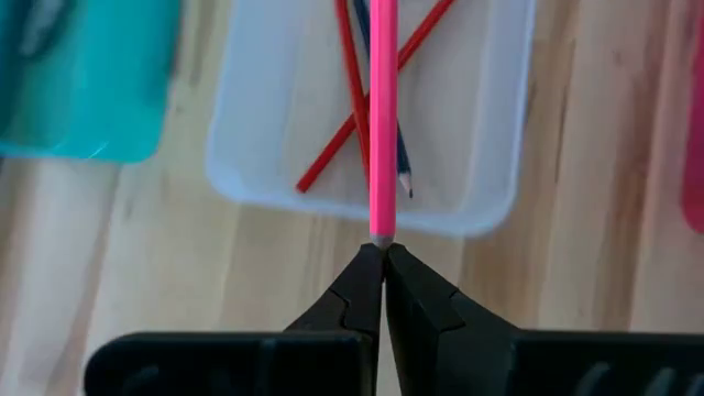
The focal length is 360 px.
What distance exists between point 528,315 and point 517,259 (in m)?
0.030

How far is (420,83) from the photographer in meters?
0.210

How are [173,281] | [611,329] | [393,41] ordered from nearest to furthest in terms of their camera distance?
[393,41] < [611,329] < [173,281]

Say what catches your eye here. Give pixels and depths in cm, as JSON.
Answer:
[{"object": "thin pink pencil", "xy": [382, 110], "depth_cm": 10.0}]

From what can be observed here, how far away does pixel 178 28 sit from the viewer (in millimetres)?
239

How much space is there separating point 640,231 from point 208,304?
249mm

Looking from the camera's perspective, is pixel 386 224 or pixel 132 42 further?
pixel 132 42

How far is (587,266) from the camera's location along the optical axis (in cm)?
18.8

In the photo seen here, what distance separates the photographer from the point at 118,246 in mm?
236

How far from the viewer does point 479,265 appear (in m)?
0.197

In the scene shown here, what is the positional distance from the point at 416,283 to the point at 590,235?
0.525 ft

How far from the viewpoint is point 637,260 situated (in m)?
0.185

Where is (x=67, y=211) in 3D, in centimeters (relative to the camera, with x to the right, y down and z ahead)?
(-19.9, 0.7, 24.4)

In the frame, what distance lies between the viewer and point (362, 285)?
7.6 centimetres

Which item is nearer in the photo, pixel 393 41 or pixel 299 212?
pixel 393 41

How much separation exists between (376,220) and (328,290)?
33 mm

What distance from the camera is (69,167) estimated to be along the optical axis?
0.248 meters

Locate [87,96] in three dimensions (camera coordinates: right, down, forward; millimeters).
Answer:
(-133, -52, 175)
